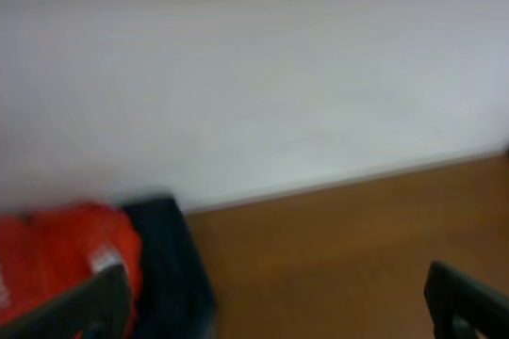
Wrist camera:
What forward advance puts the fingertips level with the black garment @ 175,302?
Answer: 20.1 cm
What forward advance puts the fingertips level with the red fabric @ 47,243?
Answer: 23.1 cm
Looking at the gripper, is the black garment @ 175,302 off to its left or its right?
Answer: left
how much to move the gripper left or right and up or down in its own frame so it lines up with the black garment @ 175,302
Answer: 13.2 cm left and 24.8 cm down
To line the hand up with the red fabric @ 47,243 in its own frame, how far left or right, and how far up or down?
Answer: 29.3 cm left and 17.9 cm down
